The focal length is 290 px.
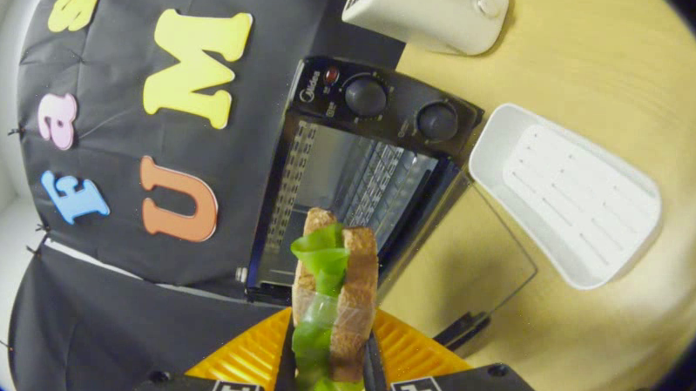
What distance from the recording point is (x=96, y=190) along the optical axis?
654 millimetres

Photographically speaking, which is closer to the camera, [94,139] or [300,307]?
[300,307]

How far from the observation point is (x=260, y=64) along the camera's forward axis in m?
0.562

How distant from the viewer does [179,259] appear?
0.748 m

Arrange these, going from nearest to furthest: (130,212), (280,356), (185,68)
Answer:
(280,356)
(185,68)
(130,212)

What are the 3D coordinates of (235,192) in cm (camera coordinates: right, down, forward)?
(-30.0, -1.1, 70.6)

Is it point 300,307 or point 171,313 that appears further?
point 171,313

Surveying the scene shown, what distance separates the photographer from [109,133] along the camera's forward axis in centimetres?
60.4

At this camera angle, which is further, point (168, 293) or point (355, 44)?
point (168, 293)

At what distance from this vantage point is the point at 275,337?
9.9 centimetres

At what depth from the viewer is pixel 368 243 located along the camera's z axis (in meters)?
0.120

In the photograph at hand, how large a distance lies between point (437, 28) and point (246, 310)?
0.914 metres

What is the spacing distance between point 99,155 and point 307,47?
74.8 centimetres

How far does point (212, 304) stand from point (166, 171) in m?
0.504

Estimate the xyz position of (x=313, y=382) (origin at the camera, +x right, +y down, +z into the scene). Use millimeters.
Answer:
(-12, 88, 91)

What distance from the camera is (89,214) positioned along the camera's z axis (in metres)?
0.666

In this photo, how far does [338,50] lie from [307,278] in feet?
1.998

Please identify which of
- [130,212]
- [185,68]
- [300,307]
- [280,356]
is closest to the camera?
[280,356]

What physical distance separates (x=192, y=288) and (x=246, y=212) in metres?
0.383

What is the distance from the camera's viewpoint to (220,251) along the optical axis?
0.756m

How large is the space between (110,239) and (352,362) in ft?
3.361

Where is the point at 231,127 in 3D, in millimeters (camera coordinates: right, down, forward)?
(-285, -193, 629)

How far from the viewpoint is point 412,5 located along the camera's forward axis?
15.9cm
